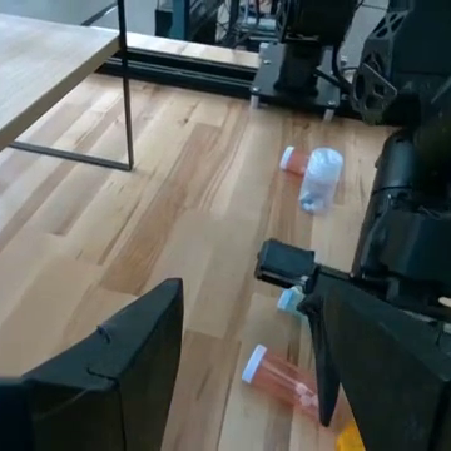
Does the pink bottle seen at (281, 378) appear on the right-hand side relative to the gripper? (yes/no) Yes.
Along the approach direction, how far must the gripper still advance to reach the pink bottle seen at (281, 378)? The pink bottle seen at (281, 378): 0.139 metres.
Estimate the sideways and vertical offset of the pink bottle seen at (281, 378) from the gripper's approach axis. Shift 0.030 metres to the right and 0.143 metres down.
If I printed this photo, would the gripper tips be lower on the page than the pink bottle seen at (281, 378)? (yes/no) No.
